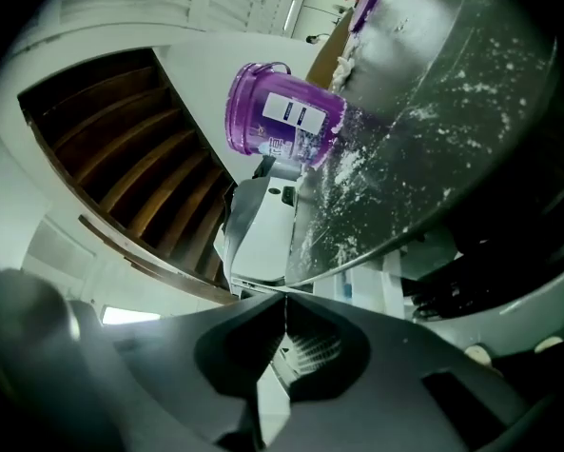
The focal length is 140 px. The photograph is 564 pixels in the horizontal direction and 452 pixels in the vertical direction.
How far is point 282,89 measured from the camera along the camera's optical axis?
148mm

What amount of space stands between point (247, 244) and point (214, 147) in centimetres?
149.6

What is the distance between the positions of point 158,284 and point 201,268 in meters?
1.725

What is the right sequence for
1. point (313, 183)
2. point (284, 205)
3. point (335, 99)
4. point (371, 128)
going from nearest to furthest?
1. point (371, 128)
2. point (335, 99)
3. point (313, 183)
4. point (284, 205)

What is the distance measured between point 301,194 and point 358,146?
0.716 feet

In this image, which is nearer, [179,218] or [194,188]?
[179,218]

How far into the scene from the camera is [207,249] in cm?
141.3

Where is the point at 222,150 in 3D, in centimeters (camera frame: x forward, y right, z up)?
(146.5, -69.5, 86.1)

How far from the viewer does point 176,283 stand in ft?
4.149

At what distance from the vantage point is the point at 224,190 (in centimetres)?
175.4

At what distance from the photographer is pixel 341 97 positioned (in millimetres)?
171

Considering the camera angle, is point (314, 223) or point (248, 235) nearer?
point (314, 223)

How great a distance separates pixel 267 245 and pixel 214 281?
1.211m

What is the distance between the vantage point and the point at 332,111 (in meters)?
0.163

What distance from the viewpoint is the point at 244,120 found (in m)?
0.168

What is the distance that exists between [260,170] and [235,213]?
0.662 m

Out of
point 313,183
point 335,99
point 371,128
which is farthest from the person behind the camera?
point 313,183

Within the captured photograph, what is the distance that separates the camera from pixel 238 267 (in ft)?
1.807

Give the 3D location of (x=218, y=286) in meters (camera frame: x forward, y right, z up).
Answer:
(1.396, -0.679, -0.649)

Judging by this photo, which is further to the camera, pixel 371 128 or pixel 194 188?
pixel 194 188

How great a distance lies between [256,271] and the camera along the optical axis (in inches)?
21.73

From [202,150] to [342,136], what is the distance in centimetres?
173.5

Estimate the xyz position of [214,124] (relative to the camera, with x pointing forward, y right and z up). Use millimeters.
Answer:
(1225, -714, 1059)
